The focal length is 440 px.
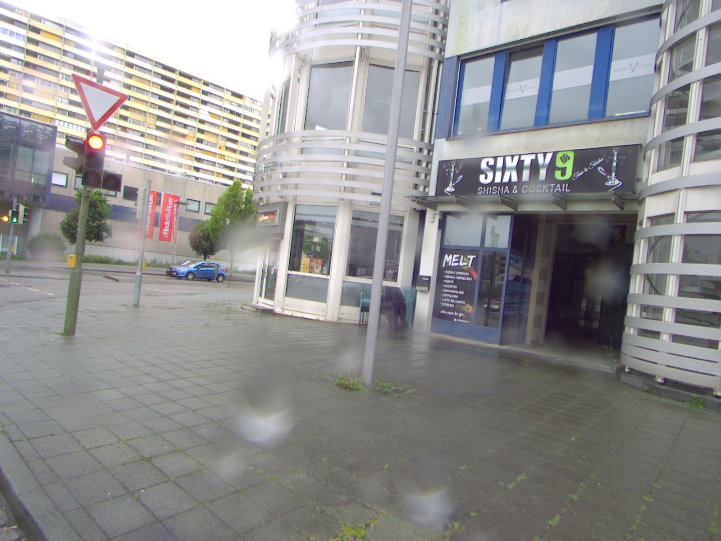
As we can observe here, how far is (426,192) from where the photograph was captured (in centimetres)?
1235

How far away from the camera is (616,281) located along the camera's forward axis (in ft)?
50.2

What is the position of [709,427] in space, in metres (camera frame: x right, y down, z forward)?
(4.40, 1.90, 5.51)

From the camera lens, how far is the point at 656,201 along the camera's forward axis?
23.7 feet

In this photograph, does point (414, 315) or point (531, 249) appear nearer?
point (531, 249)

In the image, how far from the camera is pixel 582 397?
6.07 meters

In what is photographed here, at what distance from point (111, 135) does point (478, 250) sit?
26.4 feet

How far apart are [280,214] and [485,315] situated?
6.52 metres

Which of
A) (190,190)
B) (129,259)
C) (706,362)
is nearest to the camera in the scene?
(706,362)

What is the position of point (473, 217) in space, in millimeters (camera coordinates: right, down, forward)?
(2864, -1276, 11245)

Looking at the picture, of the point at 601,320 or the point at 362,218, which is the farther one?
the point at 601,320

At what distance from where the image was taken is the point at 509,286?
10609 millimetres

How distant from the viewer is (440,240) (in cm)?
1170

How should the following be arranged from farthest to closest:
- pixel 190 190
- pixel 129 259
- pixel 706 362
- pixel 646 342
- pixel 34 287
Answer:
pixel 190 190, pixel 129 259, pixel 34 287, pixel 646 342, pixel 706 362

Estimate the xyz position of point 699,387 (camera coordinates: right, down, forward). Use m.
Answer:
(4.83, 1.60, 6.27)

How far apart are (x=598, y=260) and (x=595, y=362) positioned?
8256mm

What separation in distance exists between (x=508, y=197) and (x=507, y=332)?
308 centimetres

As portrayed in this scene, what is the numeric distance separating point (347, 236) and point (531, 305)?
17.3 feet

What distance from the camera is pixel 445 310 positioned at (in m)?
11.6

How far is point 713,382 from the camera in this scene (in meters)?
6.14

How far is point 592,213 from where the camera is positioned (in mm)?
9397

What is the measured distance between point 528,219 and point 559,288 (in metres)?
15.3

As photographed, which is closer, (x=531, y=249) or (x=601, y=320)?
(x=531, y=249)
